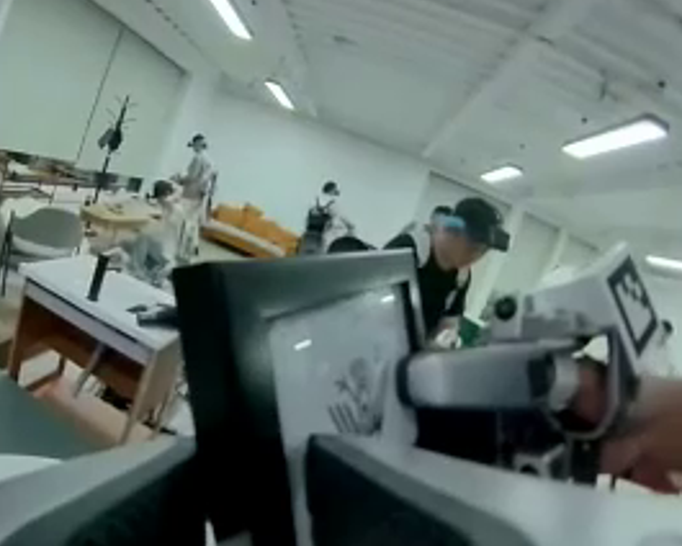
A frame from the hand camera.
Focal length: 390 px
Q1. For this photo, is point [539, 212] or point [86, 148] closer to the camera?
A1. Point [86, 148].

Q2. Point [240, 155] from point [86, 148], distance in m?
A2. 2.20 m.

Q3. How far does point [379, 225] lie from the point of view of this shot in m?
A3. 5.47 m.

